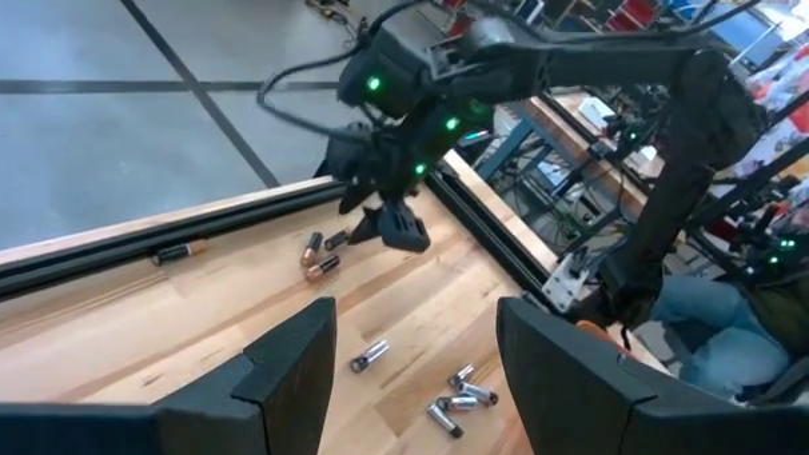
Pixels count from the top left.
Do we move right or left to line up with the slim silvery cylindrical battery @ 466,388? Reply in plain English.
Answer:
From the hand's current position, the slim silvery cylindrical battery @ 466,388 is to the right.
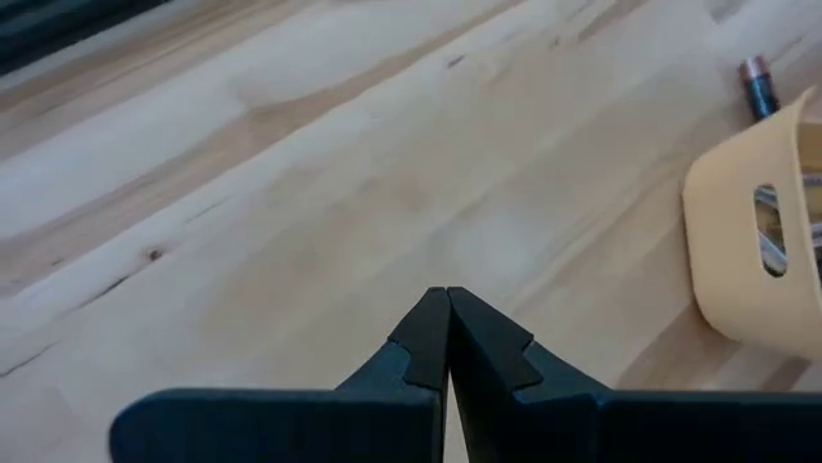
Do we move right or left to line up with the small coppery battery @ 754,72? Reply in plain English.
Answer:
From the hand's current position, the small coppery battery @ 754,72 is to the right.
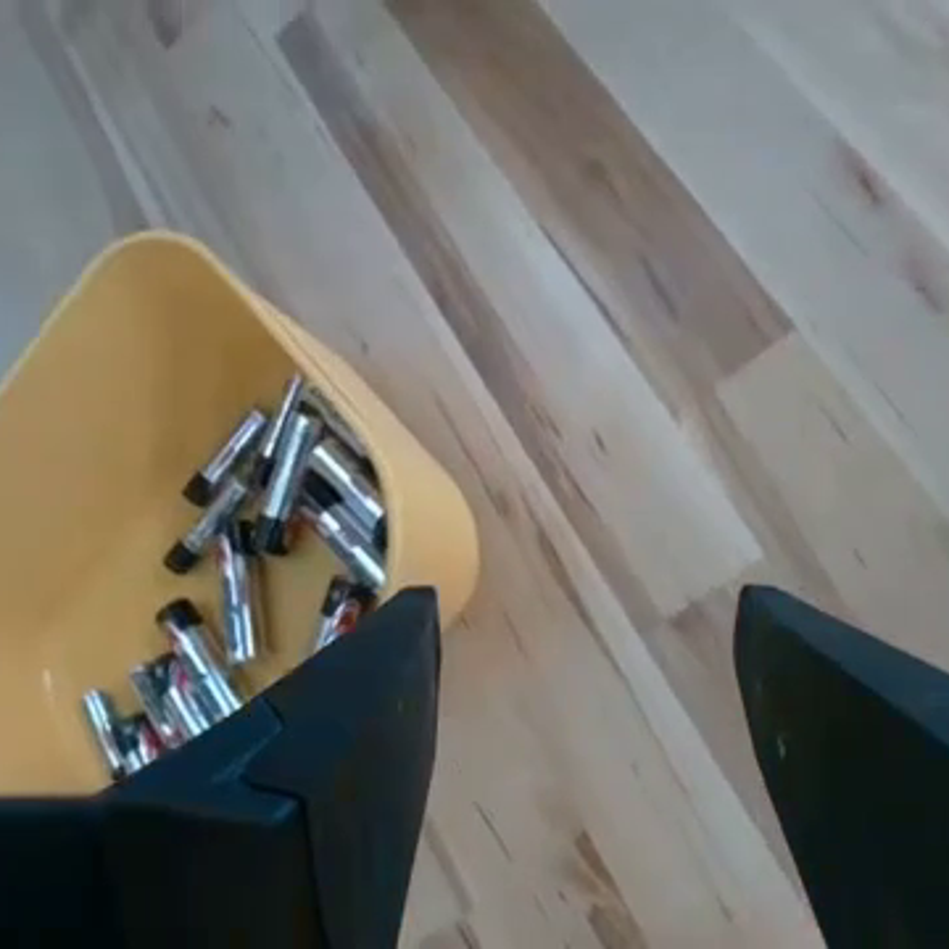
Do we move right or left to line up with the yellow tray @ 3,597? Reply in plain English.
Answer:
From the hand's current position, the yellow tray @ 3,597 is to the left.
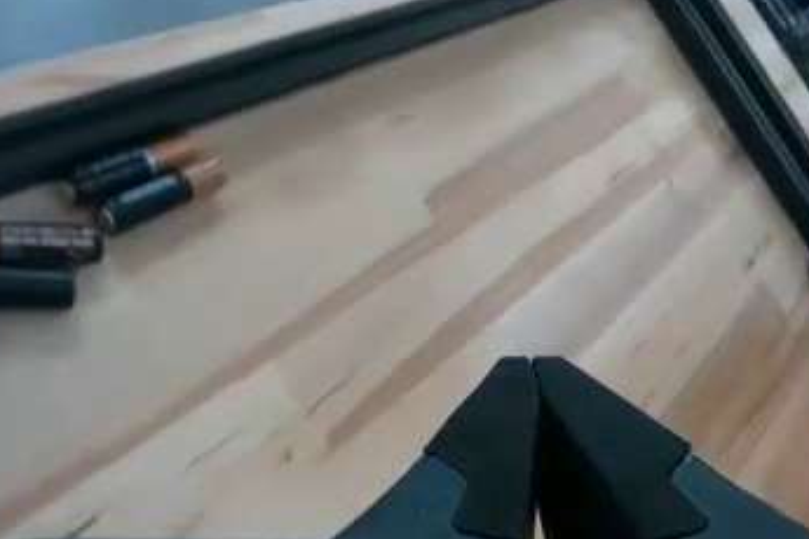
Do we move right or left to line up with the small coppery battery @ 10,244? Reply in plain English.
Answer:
From the hand's current position, the small coppery battery @ 10,244 is to the left.
